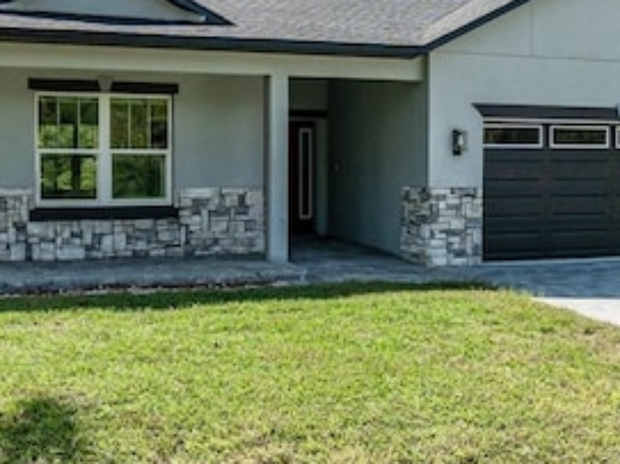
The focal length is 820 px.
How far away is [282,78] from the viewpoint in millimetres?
11220

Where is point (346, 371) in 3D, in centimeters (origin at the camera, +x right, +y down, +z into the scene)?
(27, 101, 605)

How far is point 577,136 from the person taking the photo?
12.4m

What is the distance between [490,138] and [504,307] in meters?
4.31

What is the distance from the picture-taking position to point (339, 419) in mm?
5099

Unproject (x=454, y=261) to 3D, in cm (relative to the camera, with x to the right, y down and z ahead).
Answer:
(209, 42, 1181)

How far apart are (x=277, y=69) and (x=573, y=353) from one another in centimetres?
612

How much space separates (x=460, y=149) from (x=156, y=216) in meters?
4.53

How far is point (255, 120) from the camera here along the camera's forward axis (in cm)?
1269

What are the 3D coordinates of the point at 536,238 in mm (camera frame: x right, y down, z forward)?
(3446, 97, 12360)

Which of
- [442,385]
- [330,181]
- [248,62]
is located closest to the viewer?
[442,385]

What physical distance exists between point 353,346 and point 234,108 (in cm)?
663

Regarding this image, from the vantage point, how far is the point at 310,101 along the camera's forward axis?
1528 centimetres

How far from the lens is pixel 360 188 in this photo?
14.2m

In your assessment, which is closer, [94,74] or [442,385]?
[442,385]

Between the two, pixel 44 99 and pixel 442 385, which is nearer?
pixel 442 385

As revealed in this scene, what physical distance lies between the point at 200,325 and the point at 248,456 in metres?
3.00

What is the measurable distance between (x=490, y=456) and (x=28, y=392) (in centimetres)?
302

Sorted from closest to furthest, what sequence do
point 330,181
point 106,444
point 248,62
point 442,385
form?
point 106,444 → point 442,385 → point 248,62 → point 330,181

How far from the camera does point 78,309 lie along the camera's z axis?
8348mm

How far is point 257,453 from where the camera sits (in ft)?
15.3

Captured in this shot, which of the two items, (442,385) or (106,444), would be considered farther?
(442,385)

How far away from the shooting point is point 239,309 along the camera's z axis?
8.29m
